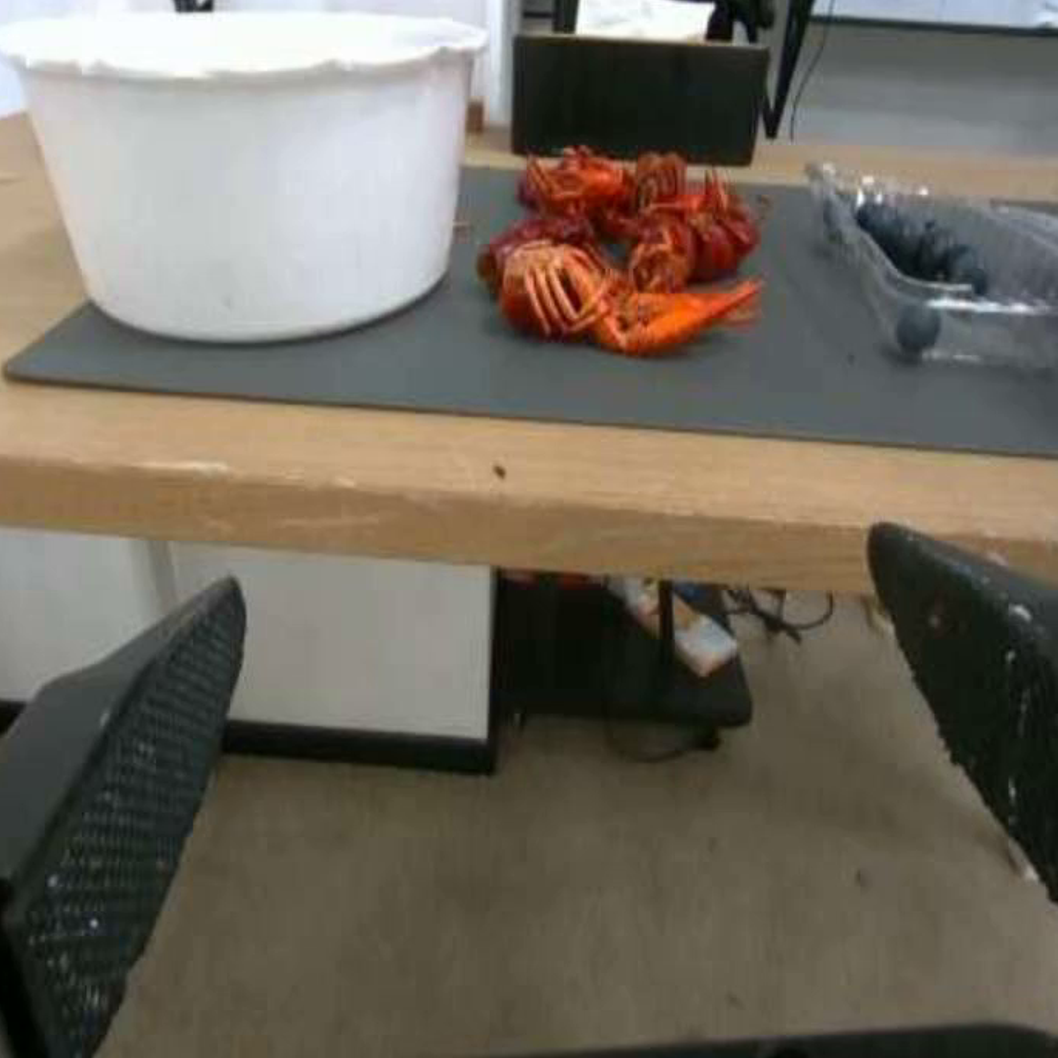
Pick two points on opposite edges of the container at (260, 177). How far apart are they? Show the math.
Real size ~ 18.6 cm
Edge pixels: (50, 177), (457, 177)
Size in the image = 457 - 50 = 407 px
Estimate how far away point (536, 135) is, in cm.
69.8
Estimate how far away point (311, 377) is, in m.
0.329
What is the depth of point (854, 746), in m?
1.279
